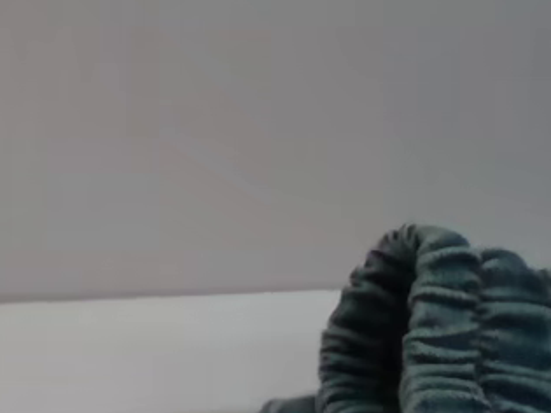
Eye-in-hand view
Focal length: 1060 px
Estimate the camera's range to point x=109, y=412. 32.8cm.
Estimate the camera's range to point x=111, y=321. 36.9cm.
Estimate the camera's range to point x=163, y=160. 35.9cm.
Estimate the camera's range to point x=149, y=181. 36.2cm.
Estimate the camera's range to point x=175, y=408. 33.4cm.
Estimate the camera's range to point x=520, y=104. 38.7cm.
